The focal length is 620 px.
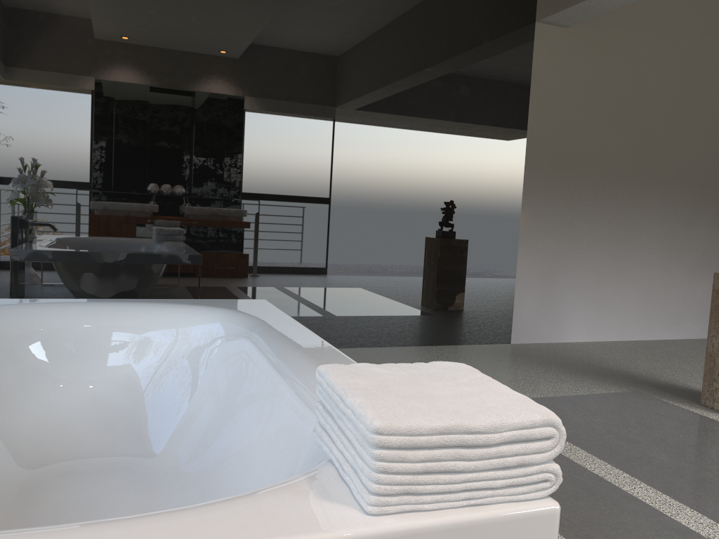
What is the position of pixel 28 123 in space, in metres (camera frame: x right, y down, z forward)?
(-1.78, -0.75, 3.35)

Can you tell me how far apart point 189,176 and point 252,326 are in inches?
70.7

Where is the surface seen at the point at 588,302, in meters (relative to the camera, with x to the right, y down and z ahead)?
(1.77, 0.31, 4.81)

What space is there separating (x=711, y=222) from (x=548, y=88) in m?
1.94

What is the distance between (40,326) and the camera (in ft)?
7.25

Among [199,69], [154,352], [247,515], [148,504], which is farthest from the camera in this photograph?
[199,69]

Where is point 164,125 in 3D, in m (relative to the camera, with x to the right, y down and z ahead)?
(-1.12, -0.80, 3.59)

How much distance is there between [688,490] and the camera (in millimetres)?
2174

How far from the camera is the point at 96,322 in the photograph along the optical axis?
7.54 feet

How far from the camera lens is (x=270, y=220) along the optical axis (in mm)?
3864

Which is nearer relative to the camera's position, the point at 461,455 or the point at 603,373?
the point at 461,455

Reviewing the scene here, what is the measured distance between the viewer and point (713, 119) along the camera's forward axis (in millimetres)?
5086

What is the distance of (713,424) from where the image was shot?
2940 millimetres

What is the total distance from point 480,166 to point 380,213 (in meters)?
0.82

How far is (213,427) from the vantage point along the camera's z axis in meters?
2.01

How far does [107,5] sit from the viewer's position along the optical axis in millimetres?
3428

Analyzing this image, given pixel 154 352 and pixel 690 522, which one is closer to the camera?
pixel 690 522

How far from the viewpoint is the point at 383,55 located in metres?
4.02

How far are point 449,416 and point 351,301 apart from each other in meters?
3.26

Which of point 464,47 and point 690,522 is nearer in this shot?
point 690,522

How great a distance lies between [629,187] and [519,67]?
133cm

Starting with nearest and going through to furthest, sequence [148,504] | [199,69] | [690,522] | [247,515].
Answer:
[247,515], [148,504], [690,522], [199,69]

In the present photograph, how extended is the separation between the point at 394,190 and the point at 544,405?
1.73 meters
